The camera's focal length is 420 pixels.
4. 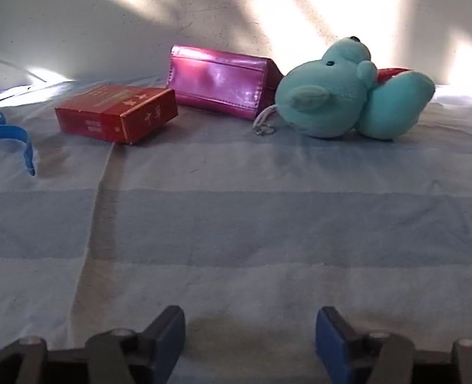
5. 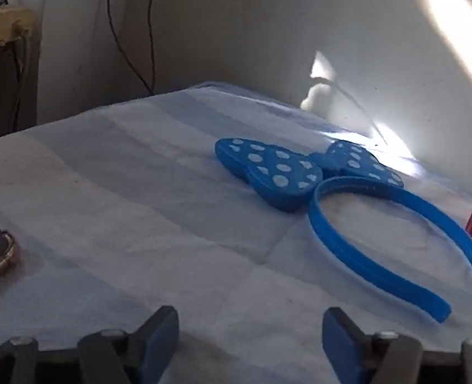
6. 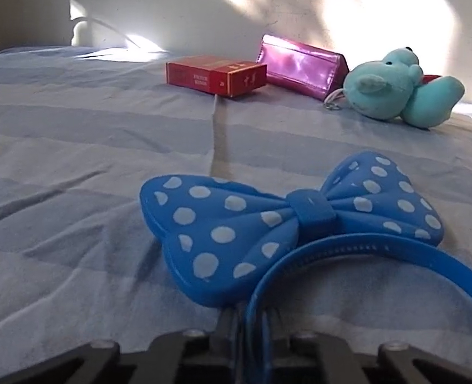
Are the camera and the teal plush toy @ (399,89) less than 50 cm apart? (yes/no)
Yes

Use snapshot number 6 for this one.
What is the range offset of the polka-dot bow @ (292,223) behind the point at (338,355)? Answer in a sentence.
The distance from the camera to the polka-dot bow @ (292,223) exceeds that to the point at (338,355) by 9.8 cm.

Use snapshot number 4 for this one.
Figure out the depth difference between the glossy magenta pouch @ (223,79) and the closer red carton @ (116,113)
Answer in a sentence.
Compared with the red carton @ (116,113), the glossy magenta pouch @ (223,79) is farther from the lens by 5.1 cm.

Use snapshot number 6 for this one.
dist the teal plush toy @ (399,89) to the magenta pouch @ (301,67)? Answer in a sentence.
The estimated distance from the magenta pouch @ (301,67) to the teal plush toy @ (399,89) is 11.2 cm.

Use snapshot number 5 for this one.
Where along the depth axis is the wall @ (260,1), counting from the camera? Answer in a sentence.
The wall @ (260,1) appears at a camera distance of 45.1 cm.

